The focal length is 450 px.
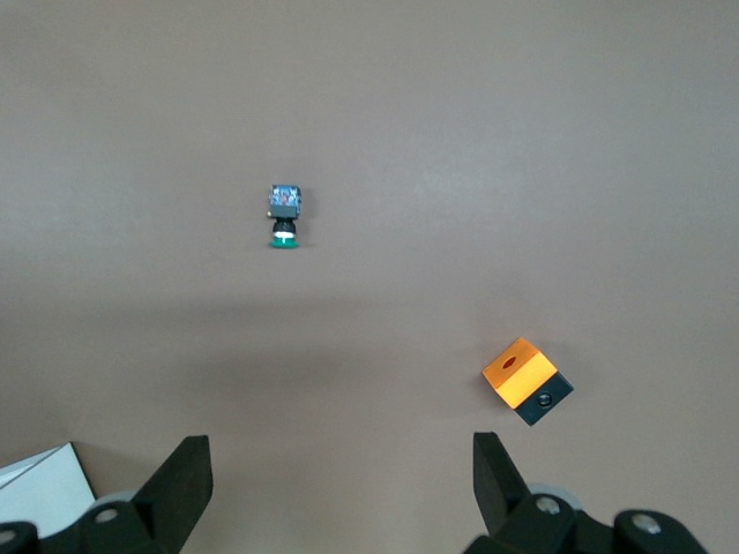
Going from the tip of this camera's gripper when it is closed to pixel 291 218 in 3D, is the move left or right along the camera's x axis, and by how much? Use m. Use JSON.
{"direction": "left", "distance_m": 0.093}

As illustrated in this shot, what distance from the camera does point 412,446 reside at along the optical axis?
0.628 m

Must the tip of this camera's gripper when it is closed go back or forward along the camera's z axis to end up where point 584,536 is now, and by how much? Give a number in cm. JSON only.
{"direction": "back", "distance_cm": 6.4}

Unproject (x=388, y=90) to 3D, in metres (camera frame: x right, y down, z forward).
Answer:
(0.021, -0.241, 0.570)

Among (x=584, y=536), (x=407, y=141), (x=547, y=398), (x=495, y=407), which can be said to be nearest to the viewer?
(x=584, y=536)

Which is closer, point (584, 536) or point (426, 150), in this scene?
point (584, 536)

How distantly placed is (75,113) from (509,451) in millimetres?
743

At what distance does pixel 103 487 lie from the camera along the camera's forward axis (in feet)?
2.098

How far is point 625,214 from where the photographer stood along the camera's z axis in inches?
22.97

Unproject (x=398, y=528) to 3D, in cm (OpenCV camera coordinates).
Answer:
(3.9, 36.2, 64.5)

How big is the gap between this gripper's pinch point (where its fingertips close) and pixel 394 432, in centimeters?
48.9

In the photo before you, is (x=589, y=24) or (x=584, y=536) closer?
(x=584, y=536)

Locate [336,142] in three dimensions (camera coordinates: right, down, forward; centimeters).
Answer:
(-4.6, -17.7, 57.9)

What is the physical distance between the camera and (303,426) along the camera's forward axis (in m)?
0.626

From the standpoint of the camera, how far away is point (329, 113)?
1.885 feet

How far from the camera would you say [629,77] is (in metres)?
0.563

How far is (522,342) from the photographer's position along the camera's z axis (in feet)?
1.921

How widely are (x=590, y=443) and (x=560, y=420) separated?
0.056 m

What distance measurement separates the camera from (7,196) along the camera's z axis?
0.592 metres

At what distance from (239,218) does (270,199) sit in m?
0.056

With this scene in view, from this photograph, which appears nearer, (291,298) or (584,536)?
(584,536)

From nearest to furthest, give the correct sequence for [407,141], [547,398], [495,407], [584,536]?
[584,536] < [547,398] < [407,141] < [495,407]

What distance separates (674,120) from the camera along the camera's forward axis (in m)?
0.568

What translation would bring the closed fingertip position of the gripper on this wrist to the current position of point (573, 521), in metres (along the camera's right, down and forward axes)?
(0.056, -0.005, -0.064)

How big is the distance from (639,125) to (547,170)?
0.422 feet

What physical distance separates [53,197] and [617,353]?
789 millimetres

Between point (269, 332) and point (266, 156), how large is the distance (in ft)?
0.773
